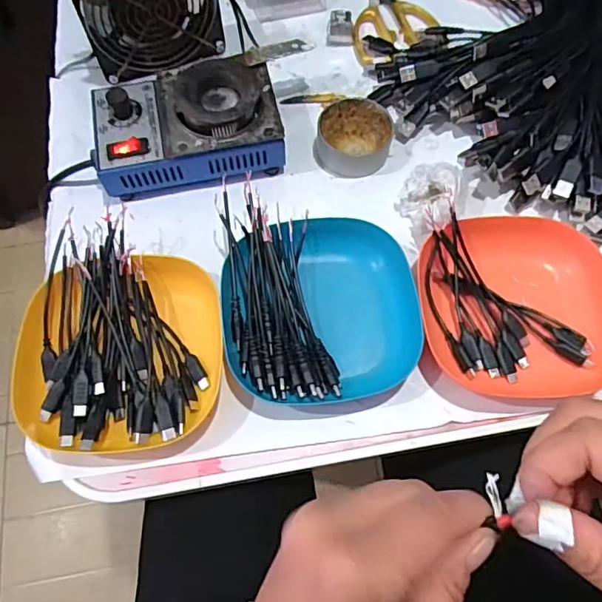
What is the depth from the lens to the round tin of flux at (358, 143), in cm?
45.9
